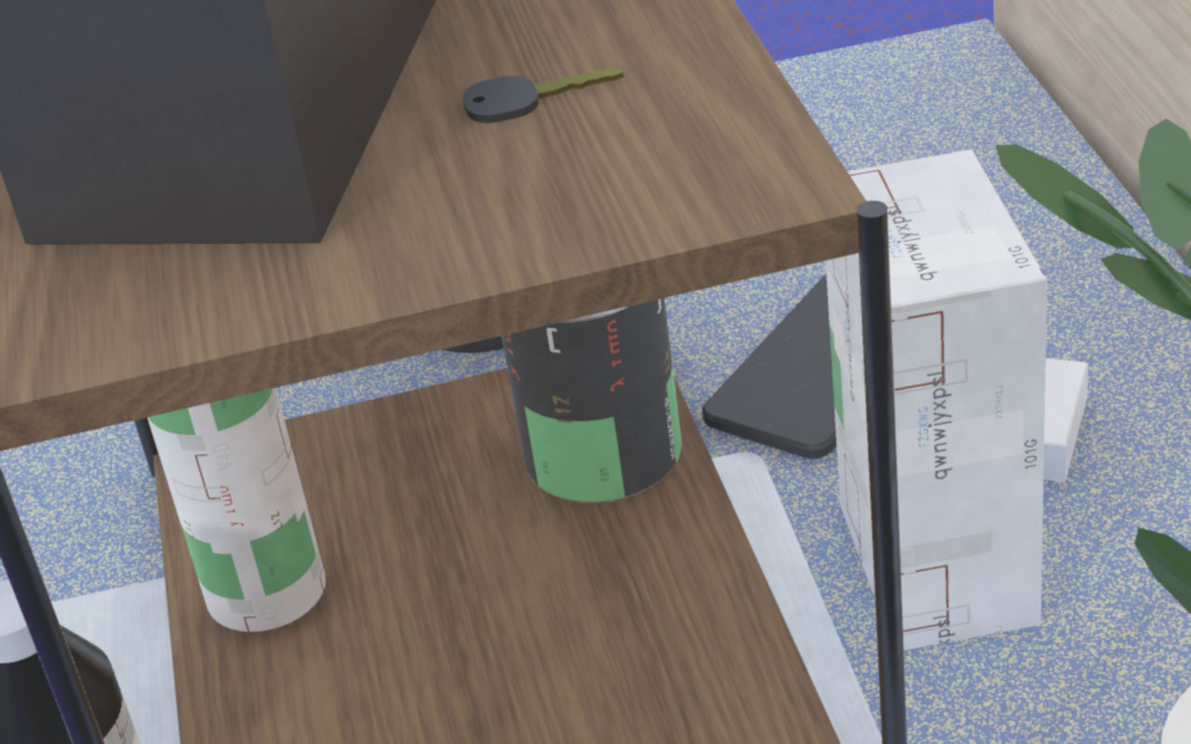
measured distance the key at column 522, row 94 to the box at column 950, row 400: 23.0 centimetres
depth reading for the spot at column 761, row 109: 63.1 centimetres
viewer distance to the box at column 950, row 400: 78.5 centimetres
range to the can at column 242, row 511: 85.0 centimetres
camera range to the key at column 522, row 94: 65.0 centimetres
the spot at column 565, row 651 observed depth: 86.5 centimetres
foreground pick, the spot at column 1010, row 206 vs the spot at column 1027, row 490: the spot at column 1027, row 490
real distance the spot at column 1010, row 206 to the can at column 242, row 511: 48.0 centimetres
